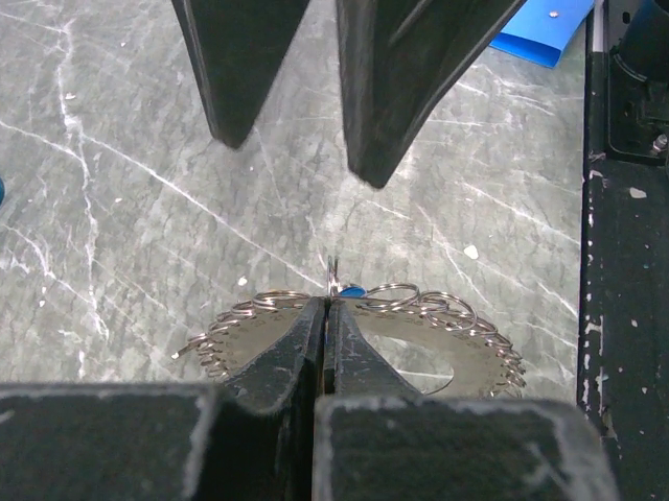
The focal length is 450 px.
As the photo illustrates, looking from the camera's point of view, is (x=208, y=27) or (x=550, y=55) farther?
(x=550, y=55)

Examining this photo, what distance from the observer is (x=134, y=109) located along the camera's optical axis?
40.8cm

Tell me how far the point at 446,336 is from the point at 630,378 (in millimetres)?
169

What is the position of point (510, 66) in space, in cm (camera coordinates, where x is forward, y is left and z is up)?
(38.8, -15.4, 16.1)

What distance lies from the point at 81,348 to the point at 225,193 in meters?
0.147

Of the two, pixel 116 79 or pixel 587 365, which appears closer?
pixel 587 365

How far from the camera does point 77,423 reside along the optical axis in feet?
0.107

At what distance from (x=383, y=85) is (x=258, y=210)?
247mm

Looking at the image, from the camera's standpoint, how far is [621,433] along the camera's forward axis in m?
0.247

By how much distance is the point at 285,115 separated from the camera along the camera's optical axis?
1.268 ft

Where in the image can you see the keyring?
[452, 329]

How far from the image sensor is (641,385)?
10.14 inches

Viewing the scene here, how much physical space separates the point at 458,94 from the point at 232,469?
1.276 feet

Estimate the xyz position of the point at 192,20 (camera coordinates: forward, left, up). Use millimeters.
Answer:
(146, 45, 74)

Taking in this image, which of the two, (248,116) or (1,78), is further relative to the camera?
(1,78)

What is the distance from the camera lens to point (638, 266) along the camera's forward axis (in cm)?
29.1

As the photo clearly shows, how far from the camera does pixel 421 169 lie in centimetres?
34.6

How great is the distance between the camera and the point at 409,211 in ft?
1.084
